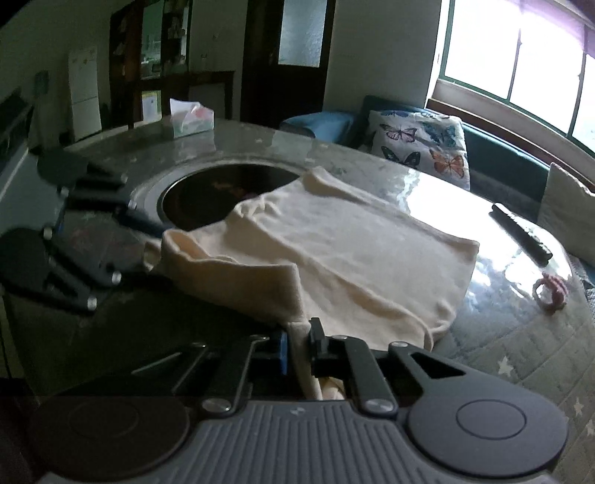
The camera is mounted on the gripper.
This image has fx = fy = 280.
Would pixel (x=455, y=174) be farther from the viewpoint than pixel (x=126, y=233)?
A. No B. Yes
B
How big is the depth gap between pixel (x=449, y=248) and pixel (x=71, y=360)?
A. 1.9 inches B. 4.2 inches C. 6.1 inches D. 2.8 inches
C
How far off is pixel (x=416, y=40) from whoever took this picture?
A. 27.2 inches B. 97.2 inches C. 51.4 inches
C
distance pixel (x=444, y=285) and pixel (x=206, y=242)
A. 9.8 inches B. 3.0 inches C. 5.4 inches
A
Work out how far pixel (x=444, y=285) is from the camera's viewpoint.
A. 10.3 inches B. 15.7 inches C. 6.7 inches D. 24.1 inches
A
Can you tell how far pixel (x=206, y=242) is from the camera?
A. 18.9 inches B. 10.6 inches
B
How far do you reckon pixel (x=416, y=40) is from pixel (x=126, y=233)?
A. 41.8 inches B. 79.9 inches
B
